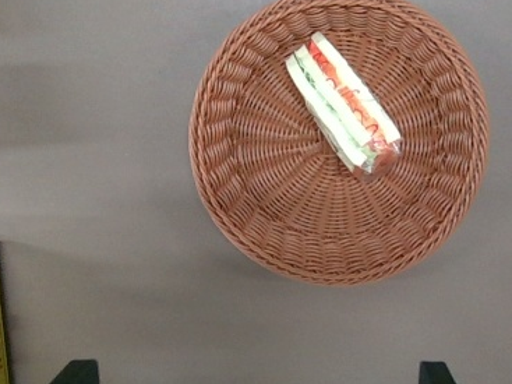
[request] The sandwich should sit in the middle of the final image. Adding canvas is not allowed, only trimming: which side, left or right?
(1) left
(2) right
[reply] 1
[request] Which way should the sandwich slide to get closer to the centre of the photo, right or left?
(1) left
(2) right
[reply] 1
